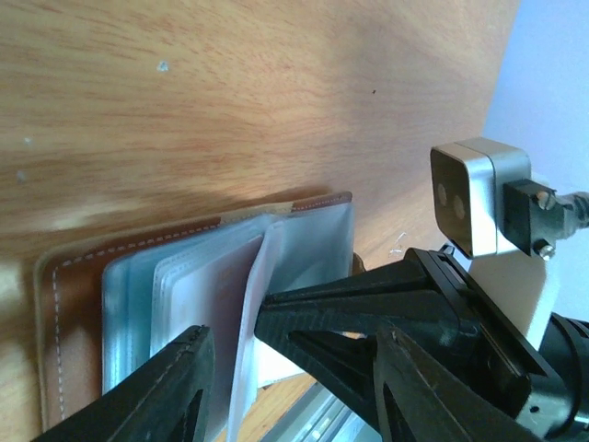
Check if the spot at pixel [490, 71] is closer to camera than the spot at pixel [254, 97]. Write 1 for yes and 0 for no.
0
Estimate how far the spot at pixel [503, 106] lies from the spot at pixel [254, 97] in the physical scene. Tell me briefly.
Just about 63.6 centimetres.
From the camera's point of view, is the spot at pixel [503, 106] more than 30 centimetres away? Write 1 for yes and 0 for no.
1
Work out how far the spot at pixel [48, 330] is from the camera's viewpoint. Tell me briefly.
Its depth is about 9.0 centimetres.
